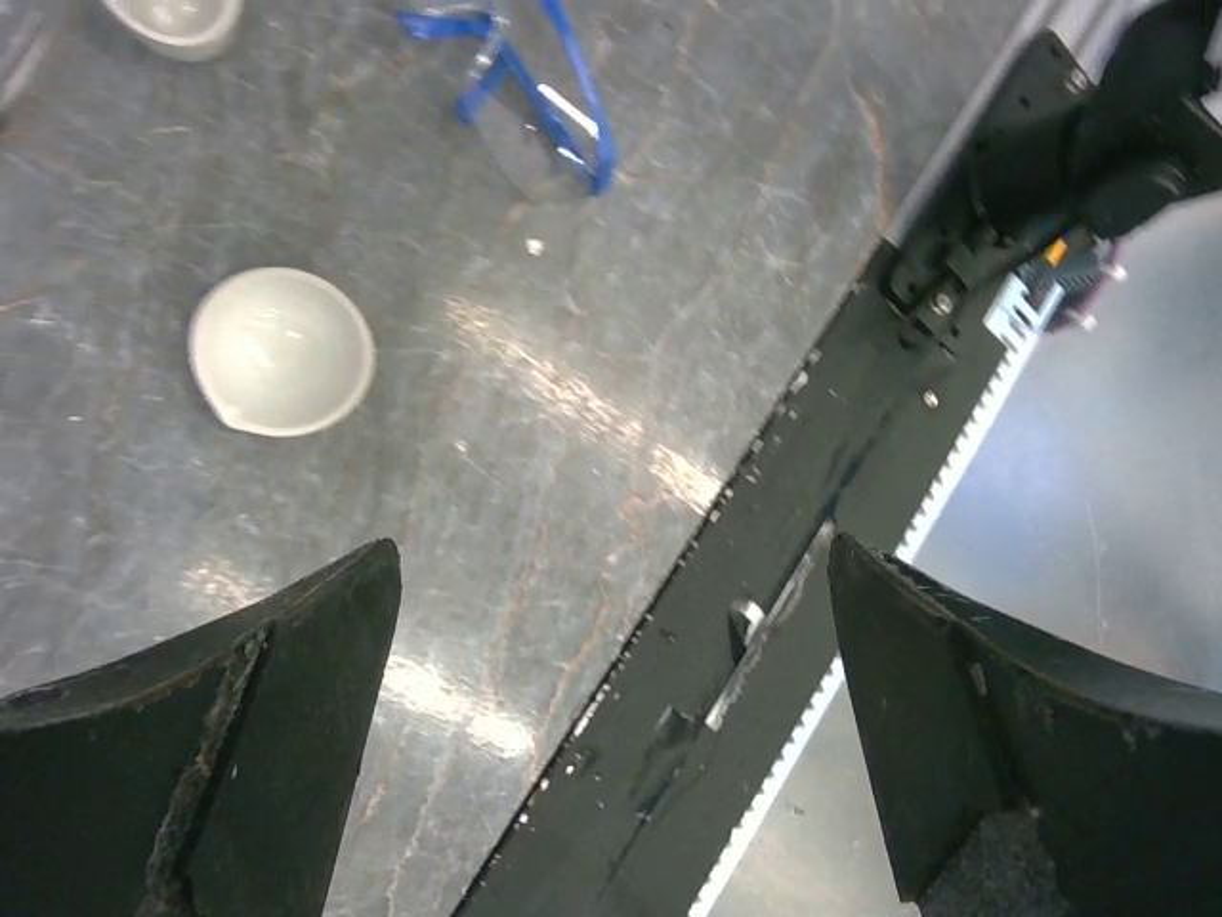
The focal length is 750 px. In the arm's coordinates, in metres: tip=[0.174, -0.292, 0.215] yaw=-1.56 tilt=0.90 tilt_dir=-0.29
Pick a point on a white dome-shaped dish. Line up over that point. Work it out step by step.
White dome-shaped dish: pixel (281, 344)
Where the gripper would land: (460, 489)
Gap right in the picture ≈ -0.072 m
Gap up in the picture ≈ 0.061 m
Picture right, in the arm's axes = (cos(yaw), sin(yaw)) = (cos(-1.56), sin(-1.56)) = (0.011, -1.000)
Picture up, in the arm's axes = (-sin(yaw), cos(yaw)) = (1.000, 0.011)
Move = gap right × picture right + gap up × picture up = -0.072 × (0.011, -1.000) + 0.061 × (1.000, 0.011) = (0.060, 0.073) m
Target = tip + move = (0.174, -0.292) + (0.060, 0.073) = (0.234, -0.219) m
Length of the move = √(0.060² + 0.073²) = 0.094 m
Lined up already (within 0.02 m)? 0.094 ≥ 0.02, so no
